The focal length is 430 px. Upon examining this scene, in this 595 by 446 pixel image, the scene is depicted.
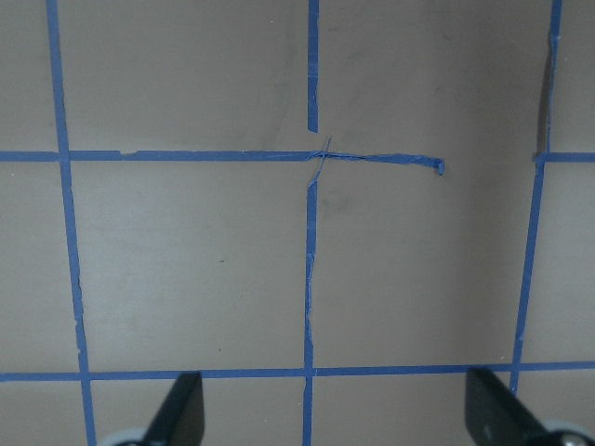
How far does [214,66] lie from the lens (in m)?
0.41

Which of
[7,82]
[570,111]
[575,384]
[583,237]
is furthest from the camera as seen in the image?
[575,384]

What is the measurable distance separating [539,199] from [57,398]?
22.30 inches

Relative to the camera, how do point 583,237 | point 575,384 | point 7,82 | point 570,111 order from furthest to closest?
point 575,384, point 583,237, point 570,111, point 7,82

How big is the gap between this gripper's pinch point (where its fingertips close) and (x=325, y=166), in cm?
30.0

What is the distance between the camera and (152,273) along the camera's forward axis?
0.45 m

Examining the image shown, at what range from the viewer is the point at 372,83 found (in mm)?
422

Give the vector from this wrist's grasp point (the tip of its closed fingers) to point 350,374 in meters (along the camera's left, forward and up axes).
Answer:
(-0.046, 0.327, -0.112)

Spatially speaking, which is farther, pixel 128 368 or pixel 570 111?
pixel 128 368

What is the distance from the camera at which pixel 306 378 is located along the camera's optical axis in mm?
487

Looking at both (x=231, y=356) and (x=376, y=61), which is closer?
(x=376, y=61)

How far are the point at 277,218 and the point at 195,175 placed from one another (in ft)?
0.31

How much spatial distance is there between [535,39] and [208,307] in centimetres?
42.7

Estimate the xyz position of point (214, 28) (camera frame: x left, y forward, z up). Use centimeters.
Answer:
(7.9, 40.4, 18.4)

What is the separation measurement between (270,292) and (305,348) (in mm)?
77

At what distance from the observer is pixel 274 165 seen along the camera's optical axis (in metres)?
0.43

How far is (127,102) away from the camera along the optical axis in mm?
414

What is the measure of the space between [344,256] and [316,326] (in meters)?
0.08

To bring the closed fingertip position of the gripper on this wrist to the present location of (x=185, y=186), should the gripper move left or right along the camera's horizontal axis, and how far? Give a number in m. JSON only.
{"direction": "left", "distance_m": 0.126}

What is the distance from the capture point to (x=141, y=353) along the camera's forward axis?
469 millimetres

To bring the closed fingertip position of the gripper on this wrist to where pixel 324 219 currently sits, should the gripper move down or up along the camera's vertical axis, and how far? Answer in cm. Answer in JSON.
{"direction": "up", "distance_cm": 6.3}

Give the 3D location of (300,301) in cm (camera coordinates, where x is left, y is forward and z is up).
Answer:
(-0.2, 46.6, -8.3)

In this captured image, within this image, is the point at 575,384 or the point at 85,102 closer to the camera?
the point at 85,102

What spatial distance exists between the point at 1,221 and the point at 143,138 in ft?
0.55

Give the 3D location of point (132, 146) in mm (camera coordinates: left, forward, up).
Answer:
(163, 423, 77)

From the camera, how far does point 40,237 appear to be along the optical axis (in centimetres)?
43.7

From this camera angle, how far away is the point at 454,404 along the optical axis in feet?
1.65
